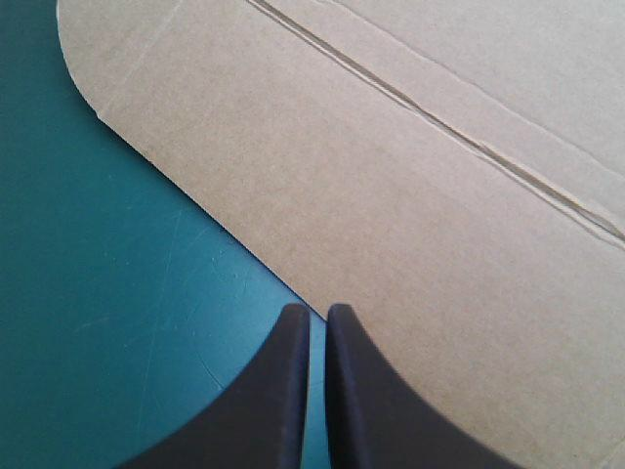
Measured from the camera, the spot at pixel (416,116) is 253 millimeters away.
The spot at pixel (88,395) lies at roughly 214 millimeters from the camera.
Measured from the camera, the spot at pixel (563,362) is 203 millimeters away.
